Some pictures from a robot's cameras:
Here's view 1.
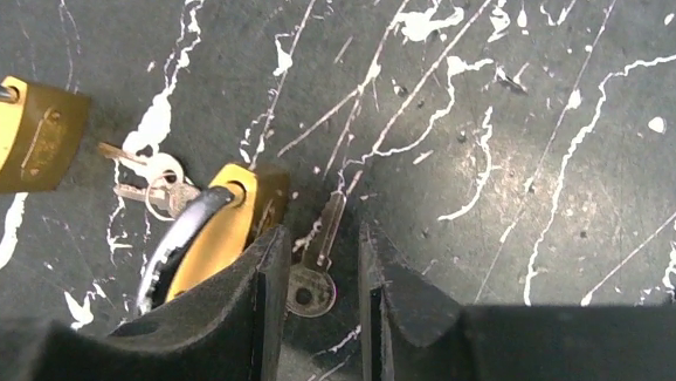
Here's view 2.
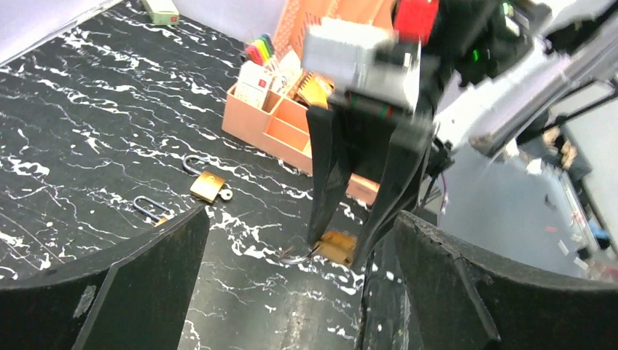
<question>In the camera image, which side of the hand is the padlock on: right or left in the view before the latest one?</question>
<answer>Left</answer>
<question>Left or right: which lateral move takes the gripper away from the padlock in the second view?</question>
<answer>Right</answer>
